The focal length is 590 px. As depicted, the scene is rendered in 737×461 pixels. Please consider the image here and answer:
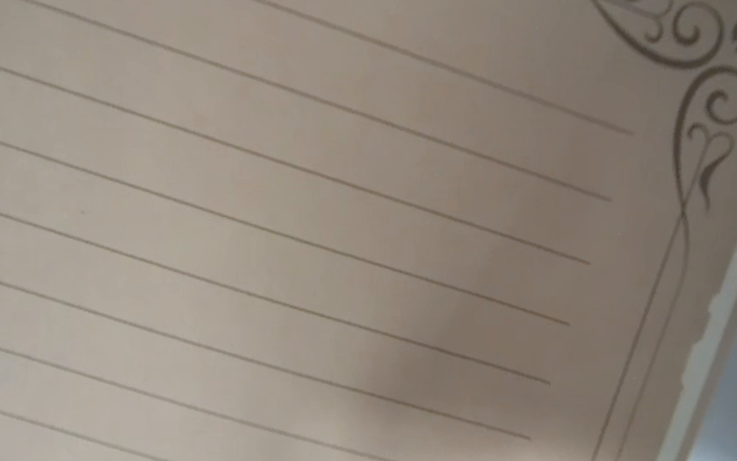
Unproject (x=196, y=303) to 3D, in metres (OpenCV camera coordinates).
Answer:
(-0.031, 0.013, 0.119)

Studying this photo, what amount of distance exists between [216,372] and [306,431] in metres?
0.020

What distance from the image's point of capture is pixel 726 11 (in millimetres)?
98

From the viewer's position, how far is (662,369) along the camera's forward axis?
10.6 centimetres

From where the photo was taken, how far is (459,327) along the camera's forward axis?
111 mm

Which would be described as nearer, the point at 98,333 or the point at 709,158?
the point at 709,158

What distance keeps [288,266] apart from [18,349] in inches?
2.11

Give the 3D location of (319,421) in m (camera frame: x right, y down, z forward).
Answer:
(-0.009, 0.036, 0.118)

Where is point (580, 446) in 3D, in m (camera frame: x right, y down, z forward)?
(0.042, 0.040, 0.108)

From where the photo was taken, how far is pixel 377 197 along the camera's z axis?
11.2 cm

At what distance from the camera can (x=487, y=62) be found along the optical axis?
10.6cm

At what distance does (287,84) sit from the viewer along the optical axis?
112 mm

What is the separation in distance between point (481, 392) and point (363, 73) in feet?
0.195

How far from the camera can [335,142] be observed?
11.2 centimetres

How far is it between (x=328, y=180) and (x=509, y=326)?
0.138 ft

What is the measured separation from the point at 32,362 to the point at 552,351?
3.91 inches

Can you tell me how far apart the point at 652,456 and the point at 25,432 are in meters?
0.124

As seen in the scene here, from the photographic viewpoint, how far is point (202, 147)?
115mm

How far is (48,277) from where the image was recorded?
0.122 meters
